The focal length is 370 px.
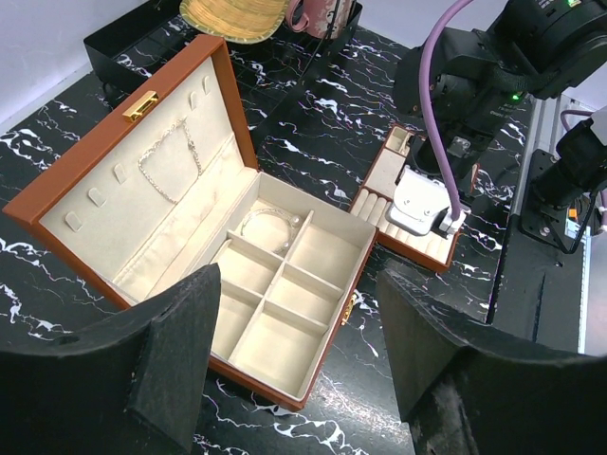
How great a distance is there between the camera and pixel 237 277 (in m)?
0.457

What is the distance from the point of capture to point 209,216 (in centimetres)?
42.6

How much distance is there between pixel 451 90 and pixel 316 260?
263 mm

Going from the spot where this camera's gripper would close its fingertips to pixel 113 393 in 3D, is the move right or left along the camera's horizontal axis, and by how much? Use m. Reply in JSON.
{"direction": "left", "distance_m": 0.032}

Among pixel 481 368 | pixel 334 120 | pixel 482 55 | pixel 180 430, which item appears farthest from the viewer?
pixel 334 120

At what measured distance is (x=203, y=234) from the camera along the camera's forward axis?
41.7 centimetres

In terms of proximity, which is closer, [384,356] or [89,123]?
[384,356]

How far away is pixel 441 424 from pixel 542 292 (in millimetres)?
539

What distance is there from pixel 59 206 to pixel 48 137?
345mm

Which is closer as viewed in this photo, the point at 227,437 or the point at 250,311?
the point at 227,437

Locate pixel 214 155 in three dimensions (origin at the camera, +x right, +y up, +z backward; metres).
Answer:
(-0.101, 0.084, -0.414)

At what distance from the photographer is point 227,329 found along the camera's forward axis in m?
0.425

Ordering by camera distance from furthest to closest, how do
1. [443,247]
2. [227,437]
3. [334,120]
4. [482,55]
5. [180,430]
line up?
[334,120] > [443,247] > [227,437] > [482,55] > [180,430]

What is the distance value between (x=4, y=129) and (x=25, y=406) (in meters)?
0.624

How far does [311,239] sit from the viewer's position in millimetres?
502

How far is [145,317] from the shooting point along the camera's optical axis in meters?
0.091

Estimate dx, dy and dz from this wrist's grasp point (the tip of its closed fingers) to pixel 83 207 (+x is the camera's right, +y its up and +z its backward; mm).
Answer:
(-164, 37, -127)

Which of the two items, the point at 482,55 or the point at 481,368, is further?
the point at 482,55

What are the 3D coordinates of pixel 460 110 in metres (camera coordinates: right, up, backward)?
(0.137, 0.106, -0.323)

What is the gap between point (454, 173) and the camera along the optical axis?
1.240ft

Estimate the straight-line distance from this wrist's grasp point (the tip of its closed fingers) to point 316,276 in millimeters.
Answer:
294

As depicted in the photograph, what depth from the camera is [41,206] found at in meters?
0.231

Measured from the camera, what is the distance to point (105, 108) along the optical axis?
0.560m

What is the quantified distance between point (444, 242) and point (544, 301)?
165 mm

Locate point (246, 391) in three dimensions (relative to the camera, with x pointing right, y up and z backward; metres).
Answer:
(-0.064, -0.175, -0.402)

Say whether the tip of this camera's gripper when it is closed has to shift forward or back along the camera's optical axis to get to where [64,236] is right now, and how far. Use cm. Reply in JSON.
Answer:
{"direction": "forward", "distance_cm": 11.9}

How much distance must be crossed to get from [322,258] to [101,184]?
0.931 ft
